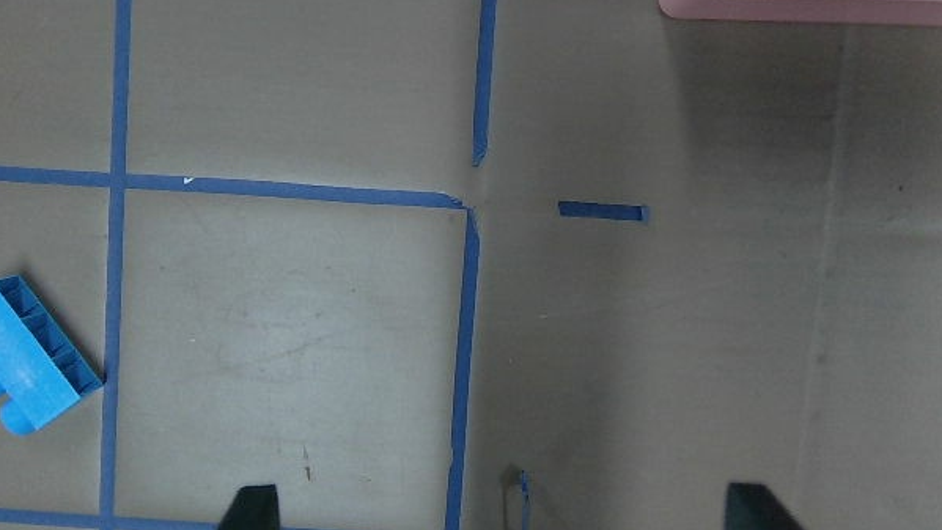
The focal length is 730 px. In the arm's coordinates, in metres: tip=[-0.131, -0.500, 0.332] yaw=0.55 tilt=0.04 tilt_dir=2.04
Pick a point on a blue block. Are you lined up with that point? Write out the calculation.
Blue block: pixel (0, 324)
Where the gripper would land: (468, 284)
Error right in the picture ≈ -0.307 m
Error up in the picture ≈ -0.021 m
Picture right, in the arm's axes = (cos(yaw), sin(yaw)) = (cos(0.55), sin(0.55)) = (0.853, 0.523)
Picture up, in the arm's axes = (-sin(yaw), cos(yaw)) = (-0.523, 0.853)
Move = error right · picture right + error up · picture up = -0.307 · (0.853, 0.523) + (-0.021) · (-0.523, 0.853) = (-0.251, -0.178) m
Goal = tip + move = (-0.131, -0.500) + (-0.251, -0.178) = (-0.382, -0.678) m
Distance to move = √((-0.251)² + (-0.178)²) = 0.308 m
Lined up (within 0.02 m)? 0.308 ≥ 0.02, so no
